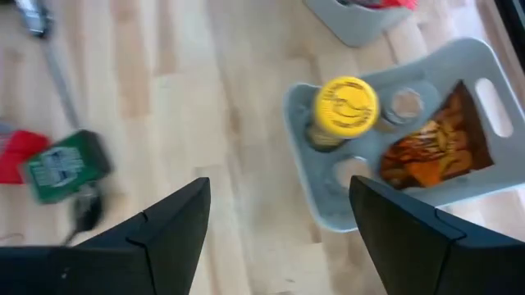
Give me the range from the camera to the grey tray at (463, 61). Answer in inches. 10.9 in
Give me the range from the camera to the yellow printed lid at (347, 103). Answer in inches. 8.3 in
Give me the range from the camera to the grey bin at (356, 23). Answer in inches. 11.1 in
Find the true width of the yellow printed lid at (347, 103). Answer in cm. 4.9 cm
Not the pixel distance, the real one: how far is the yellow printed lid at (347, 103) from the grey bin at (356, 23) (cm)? 12.5 cm
